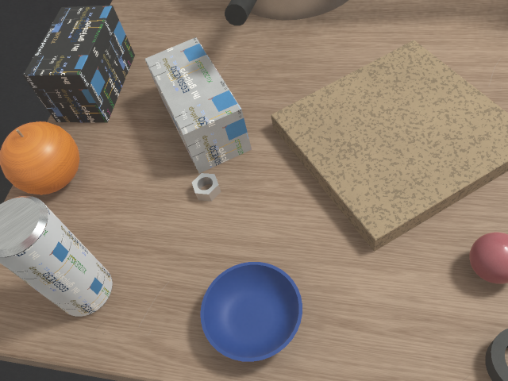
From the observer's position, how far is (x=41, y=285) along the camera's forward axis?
0.396m

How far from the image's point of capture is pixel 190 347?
1.406 feet

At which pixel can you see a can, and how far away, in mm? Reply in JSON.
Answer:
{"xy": [51, 257], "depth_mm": 377}

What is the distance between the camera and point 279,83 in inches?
23.36

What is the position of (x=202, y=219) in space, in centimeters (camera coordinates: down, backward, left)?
(3.0, -50.1, 5.3)

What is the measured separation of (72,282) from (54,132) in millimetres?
182

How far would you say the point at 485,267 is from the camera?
1.301 feet

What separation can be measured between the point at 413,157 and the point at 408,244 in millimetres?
86

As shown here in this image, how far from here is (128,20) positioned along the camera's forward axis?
713 millimetres

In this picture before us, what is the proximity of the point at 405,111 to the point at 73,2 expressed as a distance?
2366 mm

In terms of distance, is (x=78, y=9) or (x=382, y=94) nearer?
(x=382, y=94)

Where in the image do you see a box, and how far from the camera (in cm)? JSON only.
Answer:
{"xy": [81, 64], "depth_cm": 54.3}

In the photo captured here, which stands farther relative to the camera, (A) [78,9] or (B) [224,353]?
(A) [78,9]

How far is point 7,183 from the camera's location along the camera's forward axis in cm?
183.0

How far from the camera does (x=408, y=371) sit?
391 mm

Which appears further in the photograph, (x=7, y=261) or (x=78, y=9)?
(x=78, y=9)

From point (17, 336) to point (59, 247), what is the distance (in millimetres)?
140

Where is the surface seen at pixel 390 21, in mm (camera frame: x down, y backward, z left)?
(-216, -625, -175)

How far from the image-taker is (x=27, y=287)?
1.600ft
